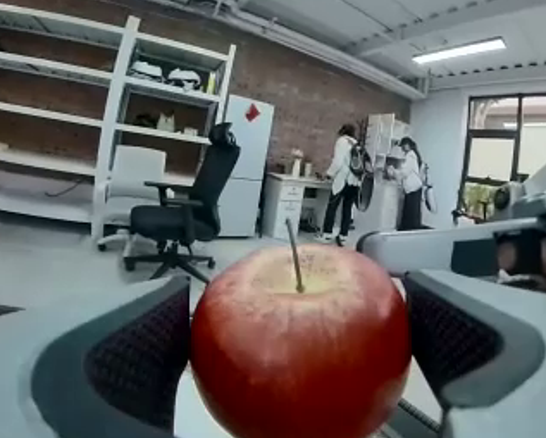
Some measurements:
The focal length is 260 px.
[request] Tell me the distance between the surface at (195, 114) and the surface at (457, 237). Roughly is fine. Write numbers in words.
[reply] three hundred seven centimetres
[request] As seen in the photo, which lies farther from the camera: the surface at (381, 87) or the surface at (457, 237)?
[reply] the surface at (381, 87)
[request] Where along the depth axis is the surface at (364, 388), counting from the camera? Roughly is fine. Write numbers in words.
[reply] nine centimetres
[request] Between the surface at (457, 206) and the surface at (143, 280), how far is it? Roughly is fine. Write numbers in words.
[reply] four hundred seventy centimetres
